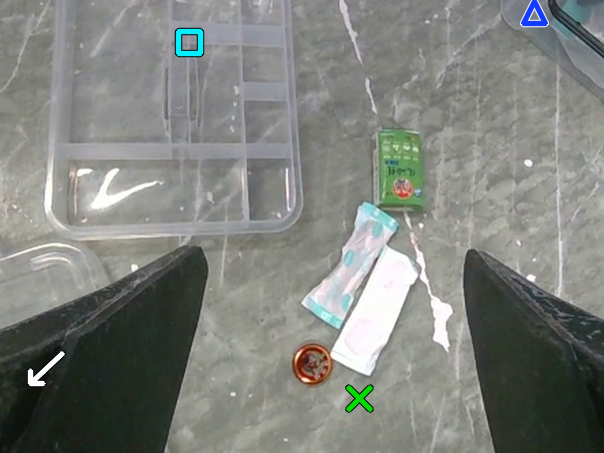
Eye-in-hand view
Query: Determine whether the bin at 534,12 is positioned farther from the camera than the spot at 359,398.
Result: Yes
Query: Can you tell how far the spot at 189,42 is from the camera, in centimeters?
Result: 39.5 centimeters
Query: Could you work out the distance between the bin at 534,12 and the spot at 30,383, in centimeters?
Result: 46.5 centimeters
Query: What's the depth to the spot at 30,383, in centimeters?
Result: 7.5 centimeters
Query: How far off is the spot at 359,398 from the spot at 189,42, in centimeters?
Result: 28.1 centimeters
